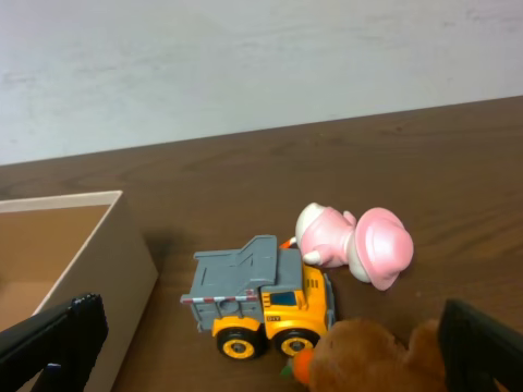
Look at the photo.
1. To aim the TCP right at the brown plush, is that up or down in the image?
down
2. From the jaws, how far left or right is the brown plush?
right by 4.8 cm
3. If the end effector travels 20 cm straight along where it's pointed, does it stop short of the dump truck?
no
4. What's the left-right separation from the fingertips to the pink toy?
right by 7.8 cm
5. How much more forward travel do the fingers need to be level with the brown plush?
5.5 cm
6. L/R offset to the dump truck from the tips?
left by 0.5 cm
